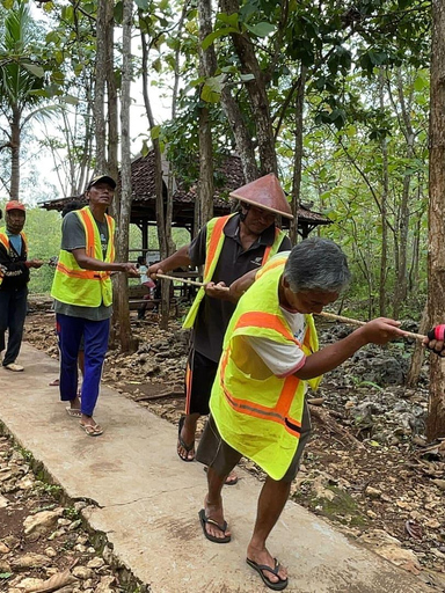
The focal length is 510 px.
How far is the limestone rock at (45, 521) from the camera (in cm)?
251.4
